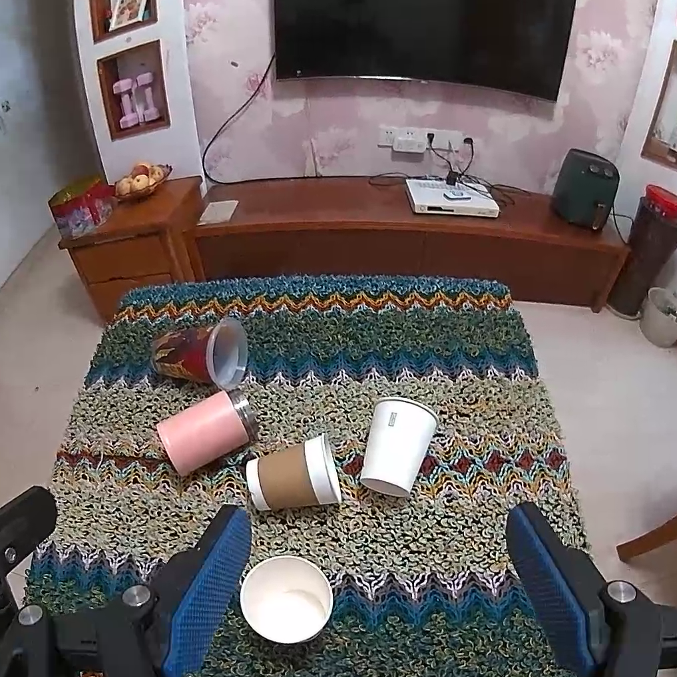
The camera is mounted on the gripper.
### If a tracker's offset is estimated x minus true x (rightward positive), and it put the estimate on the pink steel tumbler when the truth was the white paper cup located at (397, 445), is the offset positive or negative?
Negative.

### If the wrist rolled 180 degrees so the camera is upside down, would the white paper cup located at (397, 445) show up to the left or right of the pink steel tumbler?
Left.

